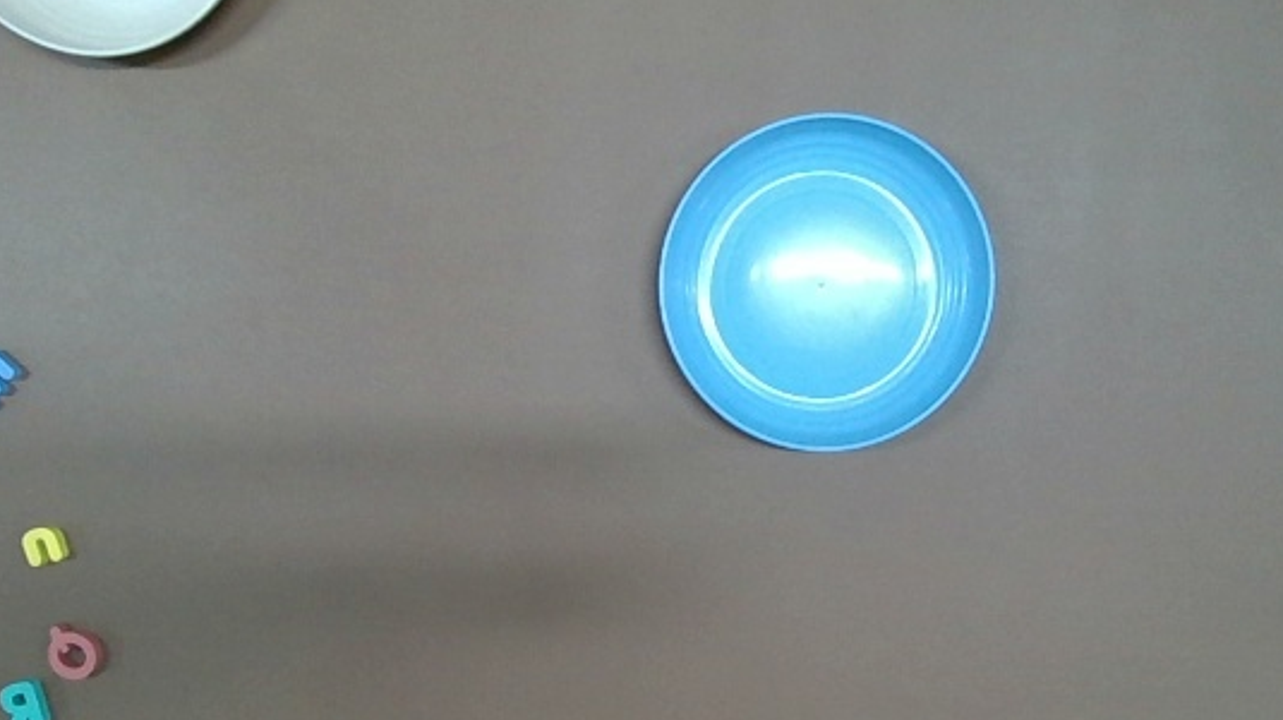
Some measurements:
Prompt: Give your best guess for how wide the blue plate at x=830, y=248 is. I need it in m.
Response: 0.197 m

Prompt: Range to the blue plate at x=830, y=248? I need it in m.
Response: 0.561 m

